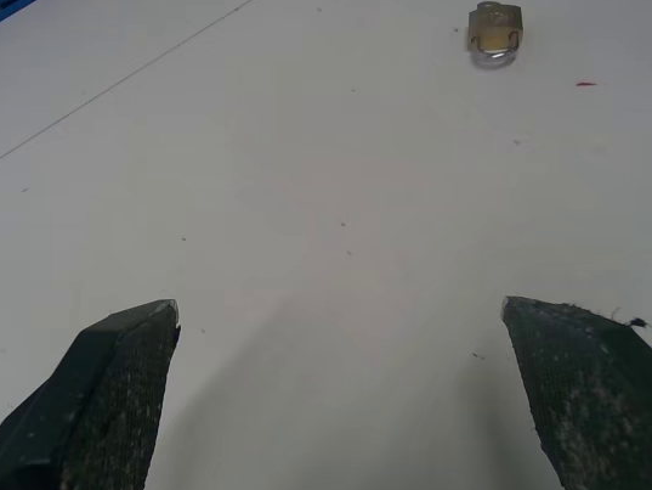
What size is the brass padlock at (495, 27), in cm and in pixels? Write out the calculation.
Real size: about 2.5 cm
Edge pixels: (495, 3), (495, 66)
Size in the image = 66 - 3 = 63 px
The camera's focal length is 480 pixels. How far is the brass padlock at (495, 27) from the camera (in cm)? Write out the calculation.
Distance = focal length * real size / size in the image = 480 * 2.5 / 63 = 19.0 cm
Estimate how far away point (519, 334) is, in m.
0.095
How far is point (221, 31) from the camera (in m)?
0.292
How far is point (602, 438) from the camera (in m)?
0.069
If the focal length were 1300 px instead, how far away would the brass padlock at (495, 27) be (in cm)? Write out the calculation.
Distance = focal length * real size / size in the image = 1300 * 2.5 / 63 = 51.6 cm
